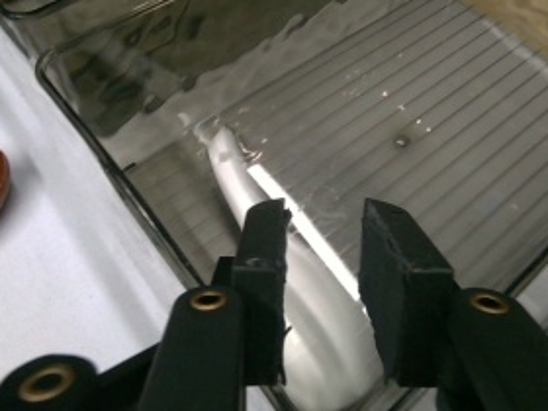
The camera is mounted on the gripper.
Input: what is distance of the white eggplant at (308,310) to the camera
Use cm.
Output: 17.4
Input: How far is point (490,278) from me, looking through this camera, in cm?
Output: 18.4
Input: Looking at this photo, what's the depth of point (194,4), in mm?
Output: 173
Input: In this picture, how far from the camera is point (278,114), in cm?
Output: 22.9
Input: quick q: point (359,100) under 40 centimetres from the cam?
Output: yes
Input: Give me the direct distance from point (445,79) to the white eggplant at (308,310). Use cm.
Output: 15.7
